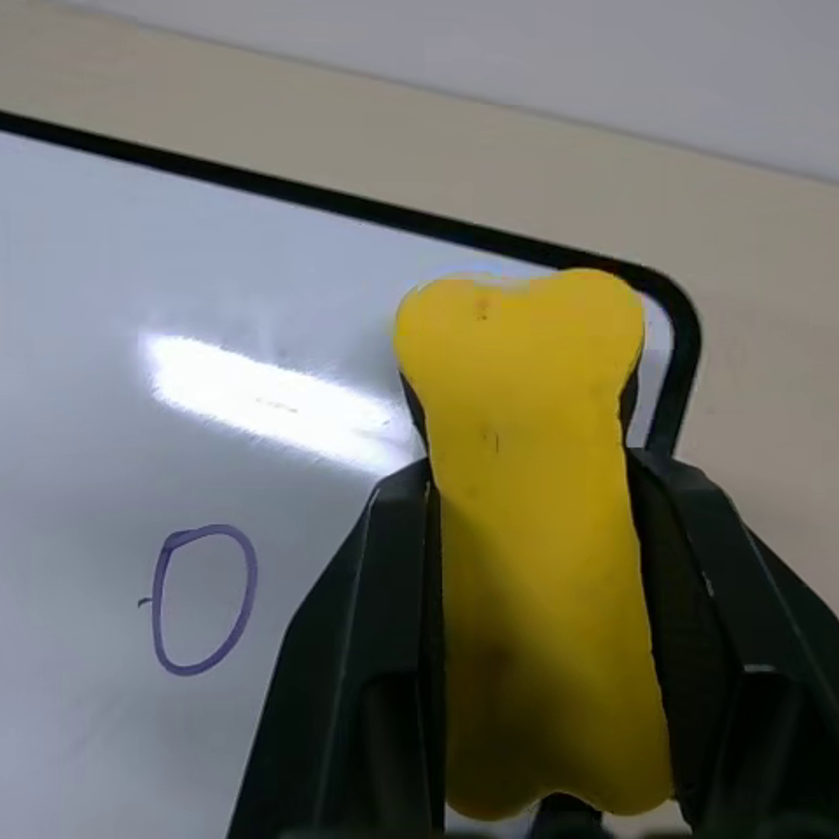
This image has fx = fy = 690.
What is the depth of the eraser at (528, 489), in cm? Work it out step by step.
Physical span: about 6.7 cm
Edges: (516, 280), (547, 793)
Span in the image = sqrt((547 - 516)^2 + (793 - 280)^2) = 514 px
Depth = focal length * physical span / span in the image = 690 * 6.7 / 514 = 9.0 cm
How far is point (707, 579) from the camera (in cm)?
6.8
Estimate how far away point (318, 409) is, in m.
0.13
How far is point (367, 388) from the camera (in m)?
0.13
